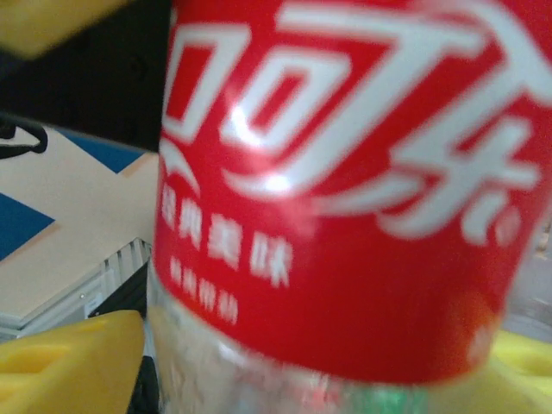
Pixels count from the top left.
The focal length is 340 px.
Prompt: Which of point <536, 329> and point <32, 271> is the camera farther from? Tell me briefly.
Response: Out of point <536, 329> and point <32, 271>, the one further from the camera is point <32, 271>.

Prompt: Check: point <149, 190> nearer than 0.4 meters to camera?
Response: no

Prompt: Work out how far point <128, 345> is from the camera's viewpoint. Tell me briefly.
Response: The z-distance from the camera to point <128, 345> is 0.087 meters.

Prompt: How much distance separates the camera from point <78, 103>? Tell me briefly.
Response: Point <78, 103> is at a depth of 0.070 meters.

